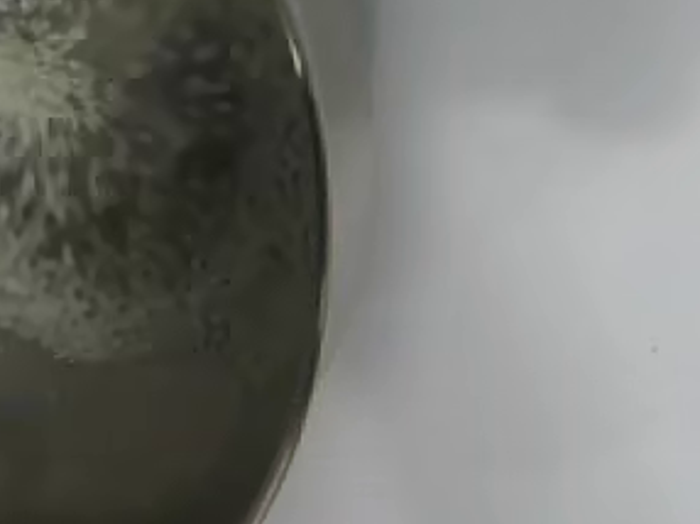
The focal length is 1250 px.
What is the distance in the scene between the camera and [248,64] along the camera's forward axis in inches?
10.83

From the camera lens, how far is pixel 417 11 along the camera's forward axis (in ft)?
0.857

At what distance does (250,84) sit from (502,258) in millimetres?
67

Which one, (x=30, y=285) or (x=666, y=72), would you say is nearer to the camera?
(x=666, y=72)

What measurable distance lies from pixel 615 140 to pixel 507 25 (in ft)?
0.105

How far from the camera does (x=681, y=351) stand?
0.256 meters

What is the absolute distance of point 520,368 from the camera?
0.881 feet

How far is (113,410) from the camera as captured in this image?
0.942 feet

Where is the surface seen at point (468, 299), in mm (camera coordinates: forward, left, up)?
(270, -25, -8)

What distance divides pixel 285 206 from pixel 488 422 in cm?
6.4

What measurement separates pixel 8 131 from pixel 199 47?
5.5 centimetres

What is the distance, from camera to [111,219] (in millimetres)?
294

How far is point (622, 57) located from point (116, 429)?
136mm

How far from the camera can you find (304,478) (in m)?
0.292

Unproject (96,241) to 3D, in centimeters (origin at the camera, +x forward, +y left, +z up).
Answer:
(29.6, 6.0, 0.5)

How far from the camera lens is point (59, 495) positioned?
0.886ft

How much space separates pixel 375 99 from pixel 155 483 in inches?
3.65

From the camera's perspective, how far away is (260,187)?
0.915 feet

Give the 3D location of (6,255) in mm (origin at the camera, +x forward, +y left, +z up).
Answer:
(304, 83, 2)
